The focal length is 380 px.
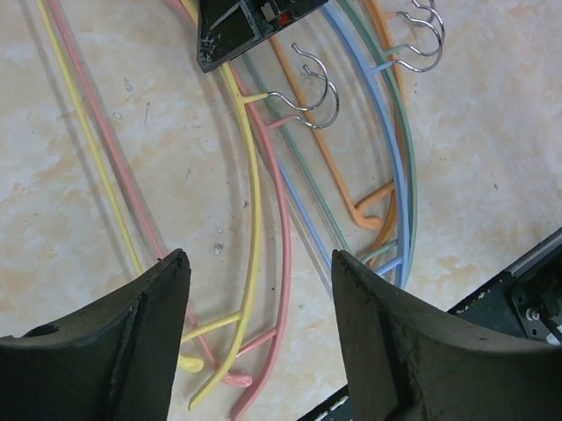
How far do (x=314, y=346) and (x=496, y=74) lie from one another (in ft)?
1.19

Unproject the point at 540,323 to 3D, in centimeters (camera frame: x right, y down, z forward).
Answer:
(28.2, 12.3, 42.5)

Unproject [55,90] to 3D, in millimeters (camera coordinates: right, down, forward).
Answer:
(-165, -88, 267)

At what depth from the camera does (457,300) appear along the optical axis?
40.0 centimetres

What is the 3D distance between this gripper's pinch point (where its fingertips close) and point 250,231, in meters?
0.17

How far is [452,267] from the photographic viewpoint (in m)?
0.40

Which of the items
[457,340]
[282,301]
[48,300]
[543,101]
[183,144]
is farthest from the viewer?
[543,101]

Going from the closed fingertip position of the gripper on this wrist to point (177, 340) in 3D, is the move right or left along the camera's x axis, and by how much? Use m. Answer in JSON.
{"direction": "left", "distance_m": 0.026}

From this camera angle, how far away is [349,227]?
35.4cm

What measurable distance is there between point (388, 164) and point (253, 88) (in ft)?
0.49

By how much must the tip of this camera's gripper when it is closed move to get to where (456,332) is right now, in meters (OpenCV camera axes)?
(0.041, 0.004, -0.076)

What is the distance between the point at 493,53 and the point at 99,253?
18.12 inches

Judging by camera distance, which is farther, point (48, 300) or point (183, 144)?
point (183, 144)

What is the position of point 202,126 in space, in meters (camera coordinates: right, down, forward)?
(-0.065, -0.068, 0.307)

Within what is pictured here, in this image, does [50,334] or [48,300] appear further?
[48,300]

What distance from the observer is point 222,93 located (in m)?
0.32

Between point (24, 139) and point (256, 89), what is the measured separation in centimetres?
18.4

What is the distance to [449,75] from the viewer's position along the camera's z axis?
412mm

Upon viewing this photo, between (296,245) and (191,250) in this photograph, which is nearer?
(191,250)

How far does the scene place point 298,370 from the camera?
12.94 inches

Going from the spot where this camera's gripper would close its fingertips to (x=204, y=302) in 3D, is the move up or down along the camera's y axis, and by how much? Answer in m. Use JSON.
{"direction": "down", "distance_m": 0.054}

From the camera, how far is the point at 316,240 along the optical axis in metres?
0.34

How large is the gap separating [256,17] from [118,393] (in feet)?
0.72

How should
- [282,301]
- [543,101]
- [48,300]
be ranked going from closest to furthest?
[48,300] < [282,301] < [543,101]

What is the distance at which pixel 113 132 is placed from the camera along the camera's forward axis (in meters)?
0.28

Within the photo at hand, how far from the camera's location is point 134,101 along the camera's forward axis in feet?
0.94

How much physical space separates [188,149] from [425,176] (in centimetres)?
23.9
